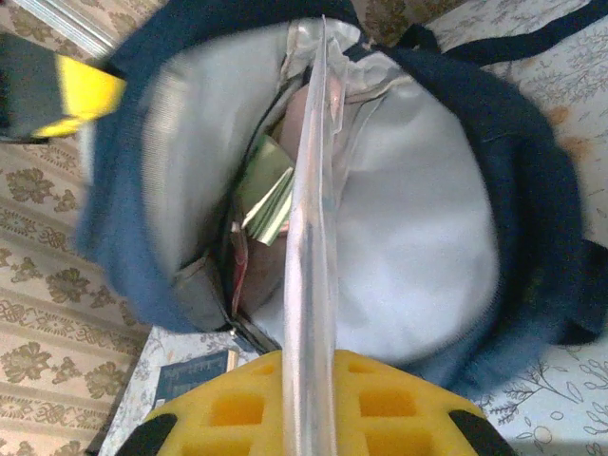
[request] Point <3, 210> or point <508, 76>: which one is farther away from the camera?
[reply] Given point <3, 210> and point <508, 76>, the farther one from the lens is point <3, 210>.
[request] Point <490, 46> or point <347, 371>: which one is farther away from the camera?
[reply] Given point <490, 46> and point <347, 371>, the farther one from the lens is point <490, 46>.
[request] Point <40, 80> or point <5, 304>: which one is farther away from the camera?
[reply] Given point <40, 80> and point <5, 304>, the farther one from the lens is point <5, 304>.
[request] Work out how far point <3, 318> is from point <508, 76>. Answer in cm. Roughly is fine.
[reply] The Euclidean distance from point <3, 318> to point <508, 76> measures 82 cm.
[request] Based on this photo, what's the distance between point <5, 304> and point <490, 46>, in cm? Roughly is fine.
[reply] The estimated distance from point <490, 46> to point <5, 304> is 81 cm.
